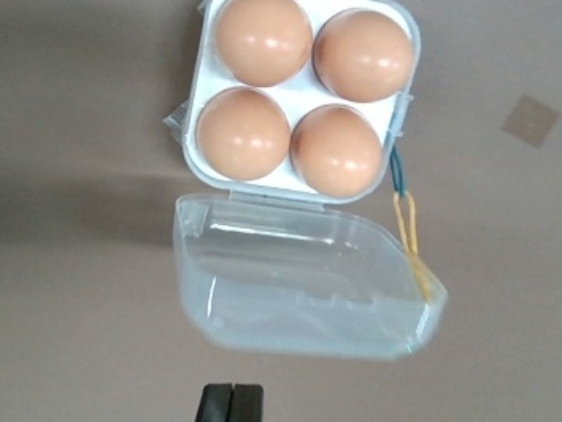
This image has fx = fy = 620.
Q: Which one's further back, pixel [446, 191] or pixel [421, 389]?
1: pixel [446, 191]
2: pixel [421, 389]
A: 2
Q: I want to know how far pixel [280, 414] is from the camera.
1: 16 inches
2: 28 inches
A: 1
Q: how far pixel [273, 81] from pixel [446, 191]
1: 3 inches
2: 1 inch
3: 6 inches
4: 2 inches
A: 3
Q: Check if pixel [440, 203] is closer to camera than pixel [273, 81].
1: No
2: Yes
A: 1
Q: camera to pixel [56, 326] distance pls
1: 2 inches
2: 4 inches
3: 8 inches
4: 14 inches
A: 4
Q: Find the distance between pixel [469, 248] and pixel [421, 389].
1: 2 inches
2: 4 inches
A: 2
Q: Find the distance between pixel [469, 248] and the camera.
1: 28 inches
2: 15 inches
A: 2
